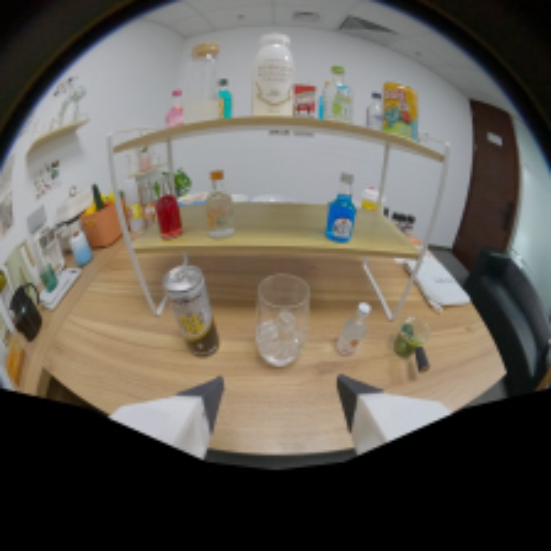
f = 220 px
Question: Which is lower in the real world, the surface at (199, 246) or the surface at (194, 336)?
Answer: the surface at (194, 336)

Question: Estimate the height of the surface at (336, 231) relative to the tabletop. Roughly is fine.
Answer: 18 cm

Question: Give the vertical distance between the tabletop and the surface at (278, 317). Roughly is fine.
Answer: 12 cm

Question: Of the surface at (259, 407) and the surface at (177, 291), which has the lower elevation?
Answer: the surface at (259, 407)

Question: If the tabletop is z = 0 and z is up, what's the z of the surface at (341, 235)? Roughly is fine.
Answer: 17 cm

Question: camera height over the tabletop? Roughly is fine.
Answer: 30 cm

